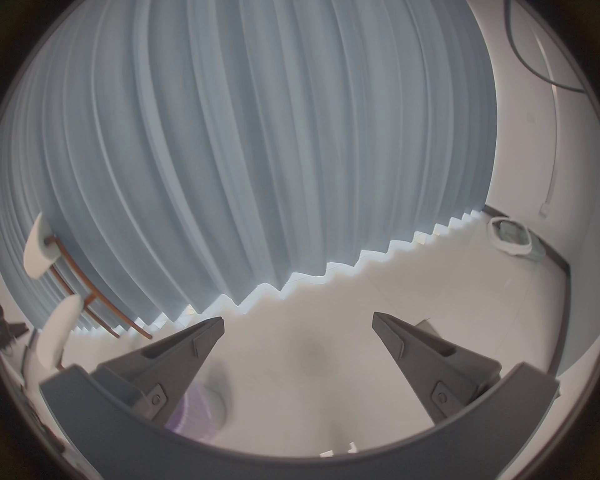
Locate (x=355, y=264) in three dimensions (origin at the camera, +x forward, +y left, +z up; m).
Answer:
(0.801, -0.284, -0.128)

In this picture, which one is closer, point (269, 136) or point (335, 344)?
point (269, 136)

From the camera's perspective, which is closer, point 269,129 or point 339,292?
point 269,129

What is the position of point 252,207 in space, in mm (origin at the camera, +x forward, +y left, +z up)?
(515, 156, 109)

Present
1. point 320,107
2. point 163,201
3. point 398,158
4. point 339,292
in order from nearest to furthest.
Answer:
point 320,107 → point 163,201 → point 398,158 → point 339,292

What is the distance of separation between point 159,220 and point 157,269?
10.35 inches

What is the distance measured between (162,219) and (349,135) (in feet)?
2.39

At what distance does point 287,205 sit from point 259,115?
0.32 m

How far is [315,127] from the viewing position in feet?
1.45

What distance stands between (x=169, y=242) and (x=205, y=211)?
21.0 cm

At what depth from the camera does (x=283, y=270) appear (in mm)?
741

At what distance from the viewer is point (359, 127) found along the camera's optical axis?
18.17 inches

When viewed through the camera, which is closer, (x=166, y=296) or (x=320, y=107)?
(x=320, y=107)

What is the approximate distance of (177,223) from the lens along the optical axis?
21.02 inches

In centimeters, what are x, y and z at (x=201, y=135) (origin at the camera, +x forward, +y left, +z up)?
(39.3, 30.3, 32.1)

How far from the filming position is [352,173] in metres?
0.55

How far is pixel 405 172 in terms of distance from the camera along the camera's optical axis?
60.4 centimetres

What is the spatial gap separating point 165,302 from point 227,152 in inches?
28.62

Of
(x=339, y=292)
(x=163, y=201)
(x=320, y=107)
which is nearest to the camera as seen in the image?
(x=320, y=107)

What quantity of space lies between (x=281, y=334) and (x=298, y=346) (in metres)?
0.09

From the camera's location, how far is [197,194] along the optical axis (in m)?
0.46

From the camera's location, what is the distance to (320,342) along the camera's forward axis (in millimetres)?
539

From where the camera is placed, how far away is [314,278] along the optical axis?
0.81m
